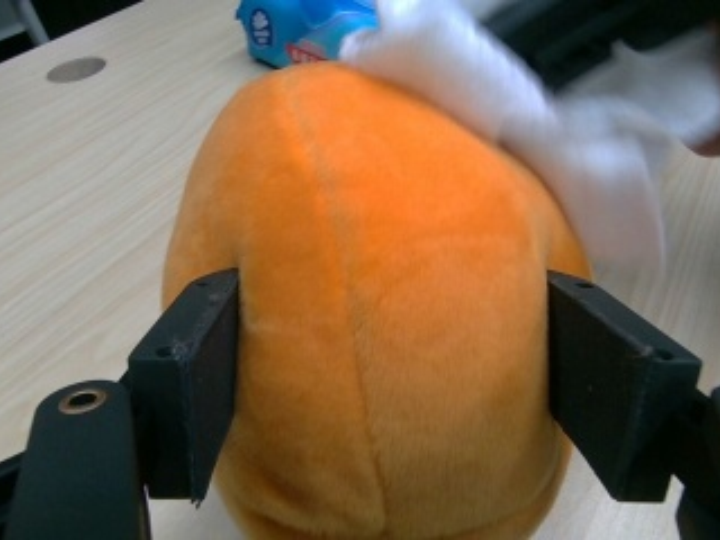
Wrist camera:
depth reading for the spot at (509, 158) = 4 inches
sensor-to-spot at (237, 455) distance = 3 inches
the spot at (178, 154) distance from lens = 12 inches
